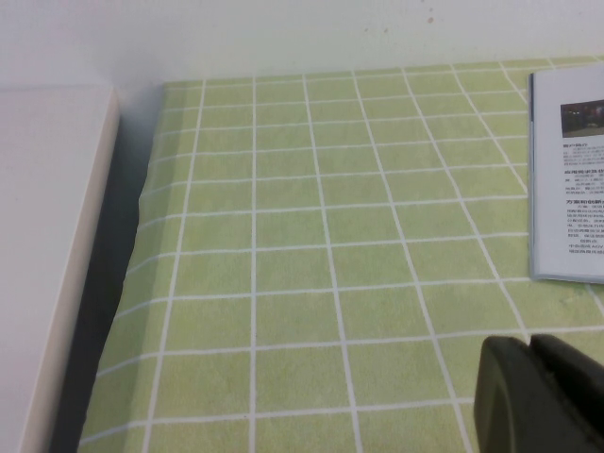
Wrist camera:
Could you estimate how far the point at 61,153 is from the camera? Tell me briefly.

Roughly 18.4 in from the viewpoint.

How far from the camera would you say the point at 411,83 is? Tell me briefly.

21.4 in, roughly.

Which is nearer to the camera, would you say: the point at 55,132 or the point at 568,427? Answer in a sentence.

The nearer one is the point at 568,427.

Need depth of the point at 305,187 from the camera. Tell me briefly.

Looks like 16.6 in.

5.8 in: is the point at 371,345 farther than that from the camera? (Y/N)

Y

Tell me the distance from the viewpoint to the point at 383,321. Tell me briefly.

Maybe 12.6 in.

